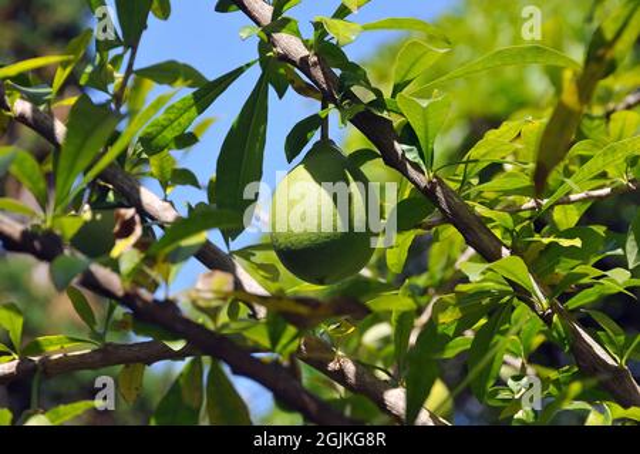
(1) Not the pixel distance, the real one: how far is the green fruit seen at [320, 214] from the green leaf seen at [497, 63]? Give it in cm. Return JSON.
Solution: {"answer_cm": 17.1}
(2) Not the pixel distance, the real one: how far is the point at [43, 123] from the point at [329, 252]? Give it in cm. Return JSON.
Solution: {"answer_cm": 23.1}
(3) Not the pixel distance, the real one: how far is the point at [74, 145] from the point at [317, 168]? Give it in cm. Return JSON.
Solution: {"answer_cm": 23.0}
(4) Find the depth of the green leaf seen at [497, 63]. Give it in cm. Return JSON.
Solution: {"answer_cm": 108.0}
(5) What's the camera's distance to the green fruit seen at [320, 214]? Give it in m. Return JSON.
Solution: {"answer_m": 1.116}
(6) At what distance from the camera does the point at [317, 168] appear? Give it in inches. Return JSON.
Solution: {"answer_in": 44.5}
